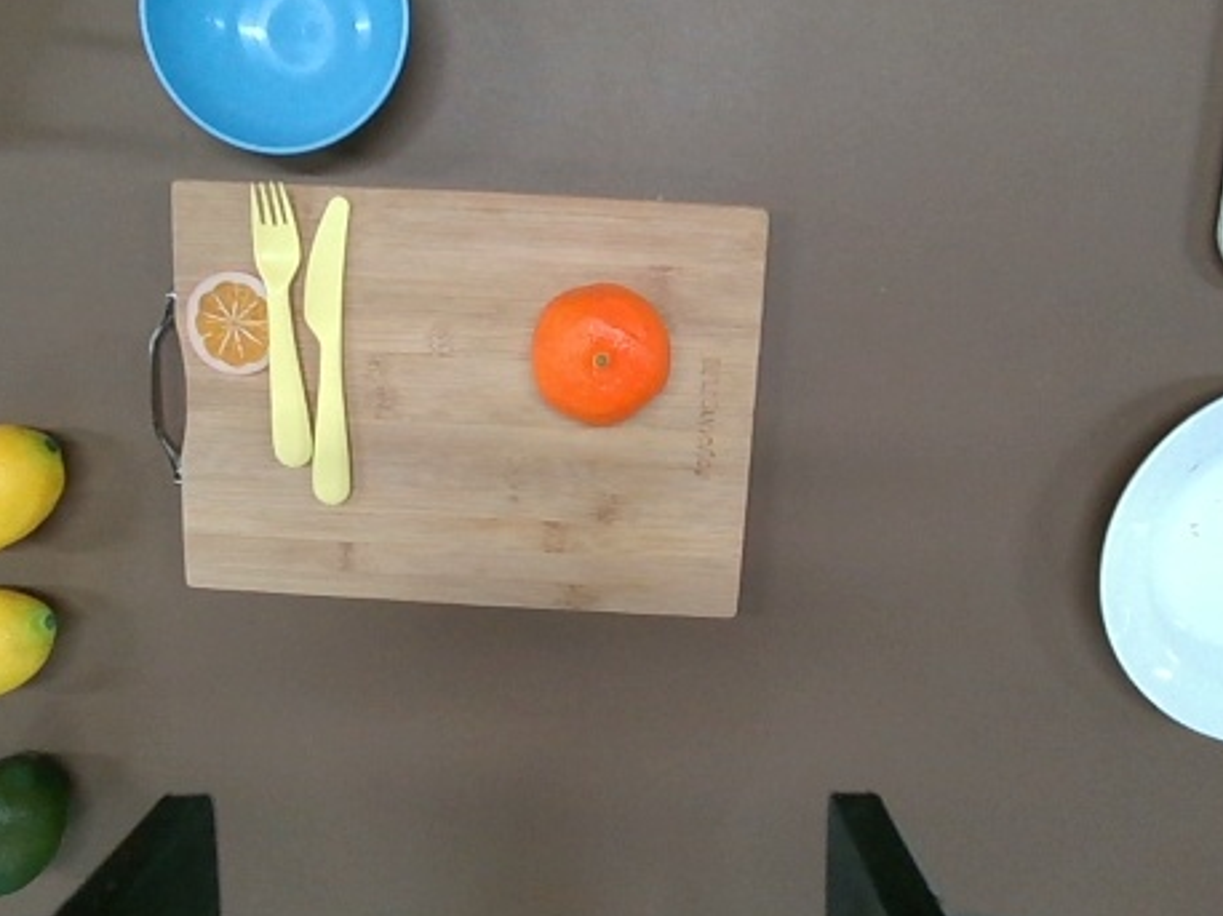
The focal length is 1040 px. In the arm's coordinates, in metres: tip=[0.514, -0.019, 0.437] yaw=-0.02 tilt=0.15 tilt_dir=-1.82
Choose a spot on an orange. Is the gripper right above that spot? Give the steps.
Orange: pixel (602, 345)
Where the gripper would land: (596, 373)
Error right in the image: about 0.004 m
Error up in the image: about 0.014 m
Image right, in the arm's axes = (cos(yaw), sin(yaw)) = (cos(-0.02), sin(-0.02)) = (1.000, -0.020)
Image up, in the arm's axes = (-sin(yaw), cos(yaw)) = (0.020, 1.000)
Move = error right * image right + error up * image up = 0.004 * (1.000, -0.020) + 0.014 * (0.020, 1.000) = (0.004, 0.014) m
Target = tip + move = (0.514, -0.019) + (0.004, 0.014) = (0.518, -0.005) m
Distance to move = sqrt(0.004^2 + 0.014^2) = 0.015 m
Lined up (within 0.02 m)? 0.015 < 0.02, so yes
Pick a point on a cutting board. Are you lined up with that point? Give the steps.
Cutting board: pixel (490, 500)
Where the gripper would land: (596, 373)
Error right in the image: about -0.064 m
Error up in the image: about -0.085 m
Image right, in the arm's axes = (cos(yaw), sin(yaw)) = (cos(-0.02), sin(-0.02)) = (1.000, -0.020)
Image up, in the arm's axes = (-sin(yaw), cos(yaw)) = (0.020, 1.000)
Move = error right * image right + error up * image up = -0.064 * (1.000, -0.020) + (-0.085) * (0.020, 1.000) = (-0.066, -0.084) m
Target = tip + move = (0.514, -0.019) + (-0.066, -0.084) = (0.448, -0.103) m
Distance to move = sqrt((-0.066)^2 + (-0.084)^2) = 0.107 m
Lined up (within 0.02 m)? 0.107 >= 0.02, so no
